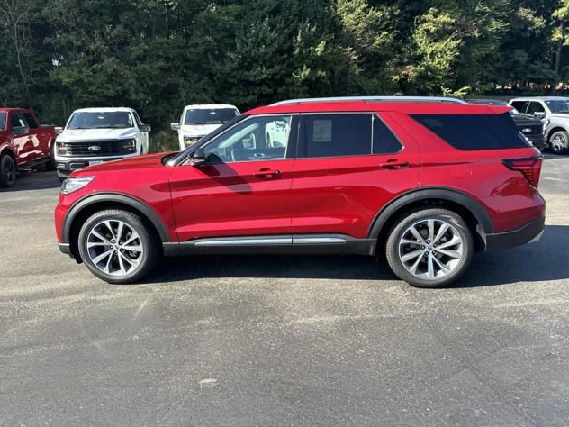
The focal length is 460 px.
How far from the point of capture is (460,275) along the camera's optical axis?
4403 millimetres

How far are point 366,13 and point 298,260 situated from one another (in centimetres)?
2069

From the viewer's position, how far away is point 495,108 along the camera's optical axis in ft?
14.9

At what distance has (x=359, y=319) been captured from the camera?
12.6 ft

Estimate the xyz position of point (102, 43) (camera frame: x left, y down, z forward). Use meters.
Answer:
(7.41, -6.90, 18.86)

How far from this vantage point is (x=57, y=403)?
2.81 metres

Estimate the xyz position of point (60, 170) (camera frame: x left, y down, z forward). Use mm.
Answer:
(4813, -920, 9990)

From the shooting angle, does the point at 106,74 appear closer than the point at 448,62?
Yes

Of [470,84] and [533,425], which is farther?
[470,84]

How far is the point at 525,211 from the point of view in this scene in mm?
4383

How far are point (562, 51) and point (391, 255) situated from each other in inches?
1601

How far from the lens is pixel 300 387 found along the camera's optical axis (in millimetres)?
2922

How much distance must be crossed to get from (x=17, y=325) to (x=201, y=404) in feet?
6.61

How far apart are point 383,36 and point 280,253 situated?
836 inches

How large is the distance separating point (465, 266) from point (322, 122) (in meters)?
1.92

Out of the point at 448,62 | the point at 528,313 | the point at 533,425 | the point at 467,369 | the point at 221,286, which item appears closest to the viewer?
the point at 533,425

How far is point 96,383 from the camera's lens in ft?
9.89

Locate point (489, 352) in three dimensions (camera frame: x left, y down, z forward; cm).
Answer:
(-145, 99, 329)

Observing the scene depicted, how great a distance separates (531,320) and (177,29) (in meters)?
20.6

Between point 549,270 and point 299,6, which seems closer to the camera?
point 549,270

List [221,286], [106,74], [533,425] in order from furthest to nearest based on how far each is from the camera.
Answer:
[106,74] > [221,286] > [533,425]

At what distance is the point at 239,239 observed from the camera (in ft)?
14.7

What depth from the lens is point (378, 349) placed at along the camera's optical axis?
3350 mm
